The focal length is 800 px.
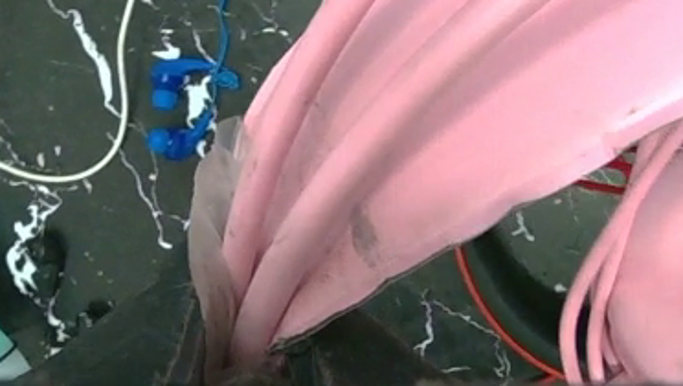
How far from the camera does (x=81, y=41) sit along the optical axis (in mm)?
382

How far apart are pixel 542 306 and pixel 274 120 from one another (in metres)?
0.30

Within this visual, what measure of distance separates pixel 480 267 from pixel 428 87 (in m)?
0.27

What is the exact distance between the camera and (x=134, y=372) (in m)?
0.08

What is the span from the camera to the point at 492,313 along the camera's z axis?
0.36 m

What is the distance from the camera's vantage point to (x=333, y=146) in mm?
101

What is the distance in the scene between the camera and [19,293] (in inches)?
17.07

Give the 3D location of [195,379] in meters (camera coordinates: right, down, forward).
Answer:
(-0.016, 0.020, 0.086)

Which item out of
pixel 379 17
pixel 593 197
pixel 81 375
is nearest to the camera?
pixel 81 375

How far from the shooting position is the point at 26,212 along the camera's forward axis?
1.367 ft

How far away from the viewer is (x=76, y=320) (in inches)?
17.10

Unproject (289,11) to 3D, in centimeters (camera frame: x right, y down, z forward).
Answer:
(-2.5, -8.4, 36.4)

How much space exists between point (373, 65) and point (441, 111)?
0.01 meters

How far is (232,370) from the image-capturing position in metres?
0.11

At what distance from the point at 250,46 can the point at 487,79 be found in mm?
291

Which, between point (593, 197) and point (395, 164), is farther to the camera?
point (593, 197)

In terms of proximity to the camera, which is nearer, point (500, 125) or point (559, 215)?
point (500, 125)

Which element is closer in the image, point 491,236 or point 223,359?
point 223,359

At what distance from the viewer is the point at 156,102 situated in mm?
369

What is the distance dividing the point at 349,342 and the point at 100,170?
0.34 m

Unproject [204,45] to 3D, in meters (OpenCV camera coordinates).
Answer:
(-0.066, -0.071, 0.374)

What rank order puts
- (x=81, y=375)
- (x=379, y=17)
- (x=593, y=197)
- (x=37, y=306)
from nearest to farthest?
(x=81, y=375) < (x=379, y=17) < (x=593, y=197) < (x=37, y=306)
